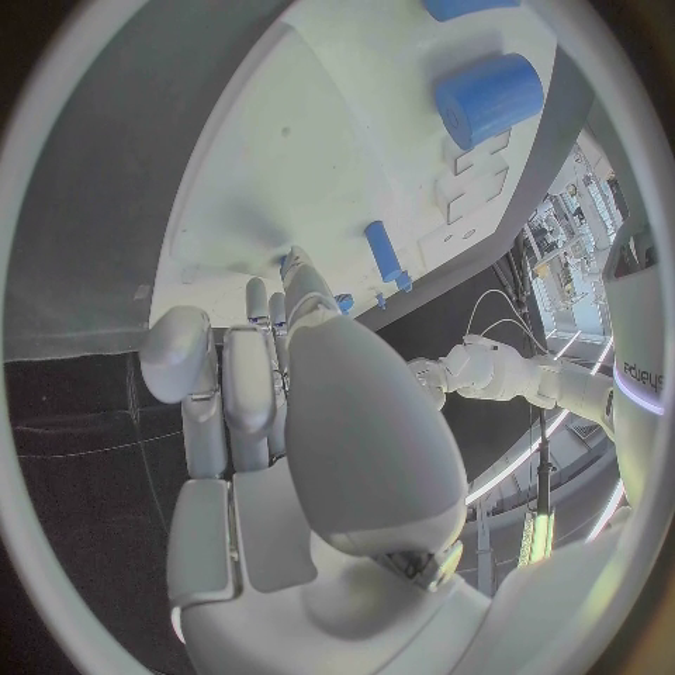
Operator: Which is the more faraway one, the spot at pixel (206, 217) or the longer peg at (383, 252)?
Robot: the longer peg at (383, 252)
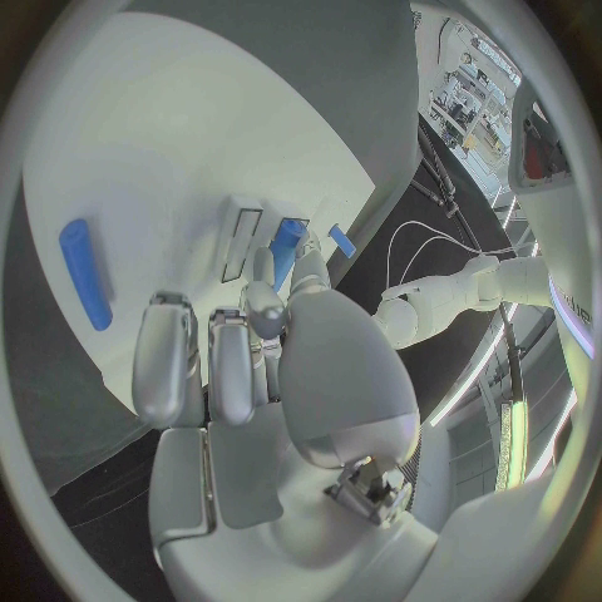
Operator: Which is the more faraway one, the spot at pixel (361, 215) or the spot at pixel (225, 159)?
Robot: the spot at pixel (361, 215)
